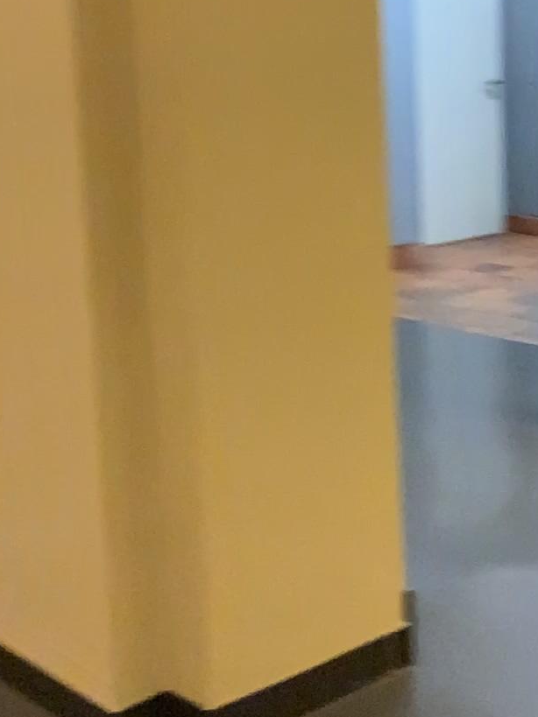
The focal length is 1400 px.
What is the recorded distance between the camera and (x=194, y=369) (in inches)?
108

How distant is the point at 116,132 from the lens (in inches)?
106

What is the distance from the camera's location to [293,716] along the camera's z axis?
2980mm

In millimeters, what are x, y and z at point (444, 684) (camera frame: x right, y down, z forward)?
(378, 691, 3098)

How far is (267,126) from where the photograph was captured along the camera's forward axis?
8.93 ft

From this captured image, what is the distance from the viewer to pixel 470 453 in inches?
181

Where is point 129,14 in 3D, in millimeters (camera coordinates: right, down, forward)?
(-268, -654, 2628)

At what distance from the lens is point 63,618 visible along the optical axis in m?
3.07

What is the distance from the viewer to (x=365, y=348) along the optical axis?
9.82ft

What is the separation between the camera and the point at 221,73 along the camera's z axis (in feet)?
8.66

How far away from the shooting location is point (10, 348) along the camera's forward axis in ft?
10.1

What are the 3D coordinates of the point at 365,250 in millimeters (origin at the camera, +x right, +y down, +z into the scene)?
(204, -226, 2942)
